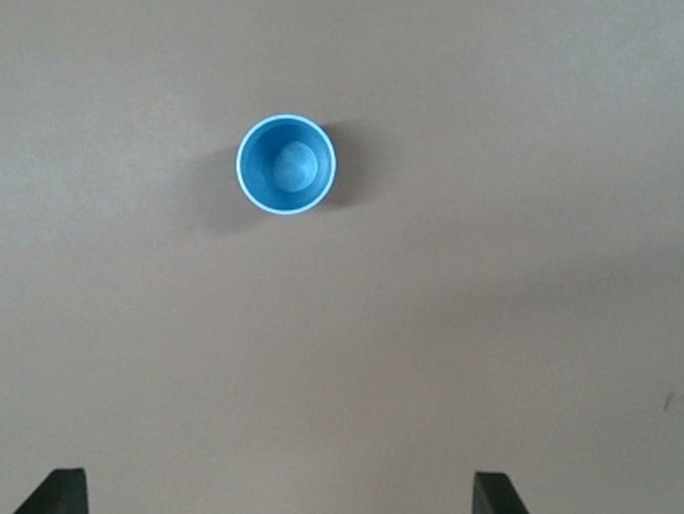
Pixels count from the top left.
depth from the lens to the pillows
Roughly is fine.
Pillows not visible
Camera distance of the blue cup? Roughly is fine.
About 61 cm
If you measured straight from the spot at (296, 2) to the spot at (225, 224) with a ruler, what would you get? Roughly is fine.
About 21 cm
